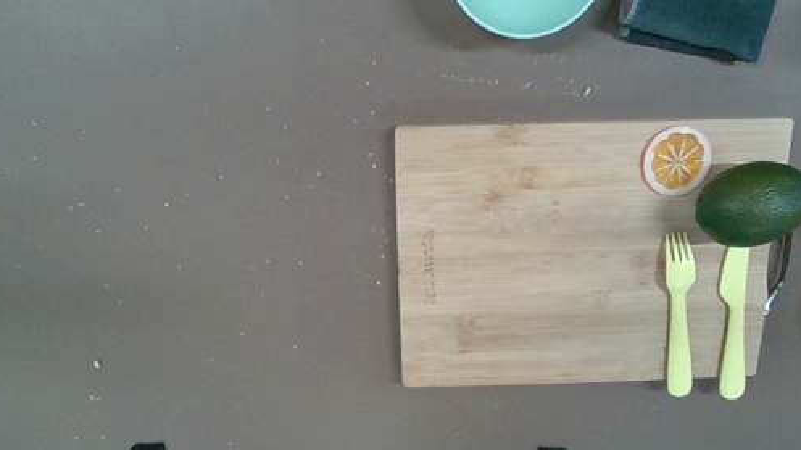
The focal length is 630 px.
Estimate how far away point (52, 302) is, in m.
0.567
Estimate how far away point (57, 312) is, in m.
0.570
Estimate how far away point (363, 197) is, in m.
0.540
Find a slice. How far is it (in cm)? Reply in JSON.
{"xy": [676, 158], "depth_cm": 51.1}
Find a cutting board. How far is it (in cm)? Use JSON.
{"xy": [532, 225], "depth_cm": 53.1}
